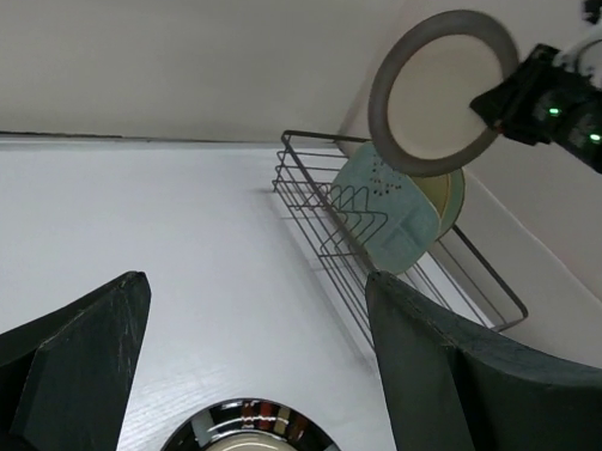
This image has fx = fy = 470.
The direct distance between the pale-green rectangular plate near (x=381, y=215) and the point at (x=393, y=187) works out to 49 millimeters.
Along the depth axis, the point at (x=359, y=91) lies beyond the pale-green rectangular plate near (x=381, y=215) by 272 millimeters.
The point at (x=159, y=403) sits 458 millimeters from the camera.
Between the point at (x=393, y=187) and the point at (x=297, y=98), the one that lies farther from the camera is the point at (x=297, y=98).
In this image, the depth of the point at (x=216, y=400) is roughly 490 millimeters.
